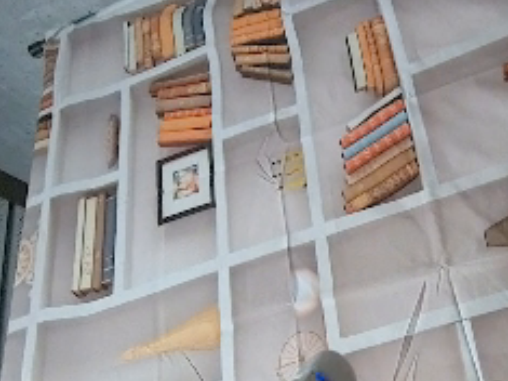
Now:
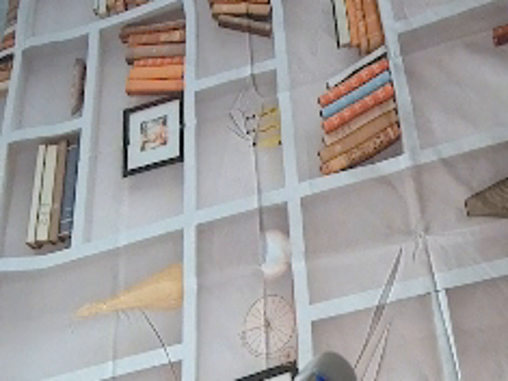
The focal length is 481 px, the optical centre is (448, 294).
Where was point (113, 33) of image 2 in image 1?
[143, 88]
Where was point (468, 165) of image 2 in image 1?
[485, 197]
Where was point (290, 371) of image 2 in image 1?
out of view
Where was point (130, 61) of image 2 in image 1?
[161, 114]
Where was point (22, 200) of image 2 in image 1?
[66, 251]
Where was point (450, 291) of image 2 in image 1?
[475, 319]
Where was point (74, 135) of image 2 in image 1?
[112, 187]
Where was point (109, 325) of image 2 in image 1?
[152, 367]
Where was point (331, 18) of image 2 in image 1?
[348, 63]
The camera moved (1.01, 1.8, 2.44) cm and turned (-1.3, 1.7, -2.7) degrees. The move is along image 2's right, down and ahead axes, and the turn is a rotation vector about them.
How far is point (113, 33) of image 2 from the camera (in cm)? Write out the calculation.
In image 1: (143, 88)
Lens distortion: small, but non-square pixels can throw off triangulation
Depth by eye ~ 75.3 cm
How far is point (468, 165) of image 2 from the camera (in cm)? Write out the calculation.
In image 1: (485, 197)
Lens distortion: small, but non-square pixels can throw off triangulation
Depth by eye ~ 56.5 cm
